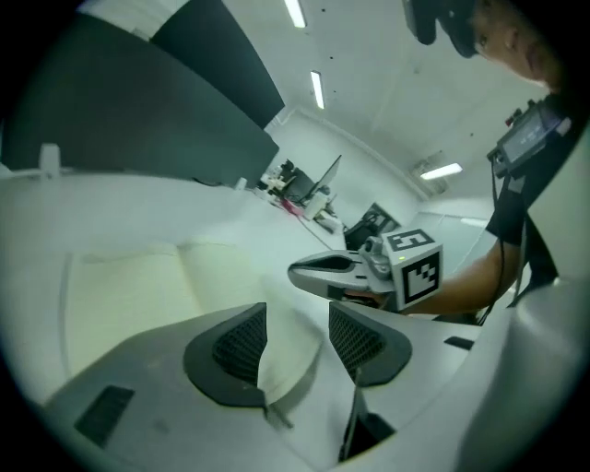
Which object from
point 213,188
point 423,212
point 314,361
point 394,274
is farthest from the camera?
point 423,212

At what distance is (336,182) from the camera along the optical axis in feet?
12.578

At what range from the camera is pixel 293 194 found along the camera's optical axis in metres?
1.098

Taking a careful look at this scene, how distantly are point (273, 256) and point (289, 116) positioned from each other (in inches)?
196.51

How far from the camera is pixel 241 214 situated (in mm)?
396

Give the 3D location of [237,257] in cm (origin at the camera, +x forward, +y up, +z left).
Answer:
(23.9, -4.0, 11.0)

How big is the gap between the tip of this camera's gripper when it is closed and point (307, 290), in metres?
0.067

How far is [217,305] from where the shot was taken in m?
0.145

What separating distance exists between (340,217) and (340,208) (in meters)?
0.246

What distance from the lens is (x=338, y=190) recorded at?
3870 mm

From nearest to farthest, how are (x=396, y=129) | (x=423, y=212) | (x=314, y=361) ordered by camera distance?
1. (x=314, y=361)
2. (x=396, y=129)
3. (x=423, y=212)

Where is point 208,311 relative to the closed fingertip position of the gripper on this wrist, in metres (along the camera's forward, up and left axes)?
(0.022, -0.033, 0.111)

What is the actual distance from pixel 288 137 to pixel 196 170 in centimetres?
440.6

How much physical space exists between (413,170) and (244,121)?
4524 mm

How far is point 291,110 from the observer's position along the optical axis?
343.0 cm

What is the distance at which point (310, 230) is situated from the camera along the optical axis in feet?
2.288

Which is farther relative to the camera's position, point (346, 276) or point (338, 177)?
point (338, 177)

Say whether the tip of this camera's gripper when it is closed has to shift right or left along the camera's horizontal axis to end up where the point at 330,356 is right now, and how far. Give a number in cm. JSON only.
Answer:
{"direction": "right", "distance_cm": 4.1}

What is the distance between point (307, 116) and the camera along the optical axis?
3494mm

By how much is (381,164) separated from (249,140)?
4392 mm

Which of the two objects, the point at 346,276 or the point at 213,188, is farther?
the point at 213,188

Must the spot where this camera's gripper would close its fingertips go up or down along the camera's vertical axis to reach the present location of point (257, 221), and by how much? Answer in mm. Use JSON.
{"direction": "up", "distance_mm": 97}

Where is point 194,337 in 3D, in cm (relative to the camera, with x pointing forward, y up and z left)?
(4.2, -4.3, 4.4)

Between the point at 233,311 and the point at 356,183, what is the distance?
4.341 m

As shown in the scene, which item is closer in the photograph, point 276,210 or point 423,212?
point 276,210

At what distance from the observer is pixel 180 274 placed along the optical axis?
0.142 metres

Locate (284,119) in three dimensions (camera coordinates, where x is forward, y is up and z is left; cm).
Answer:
(353.2, 358.7, 43.0)
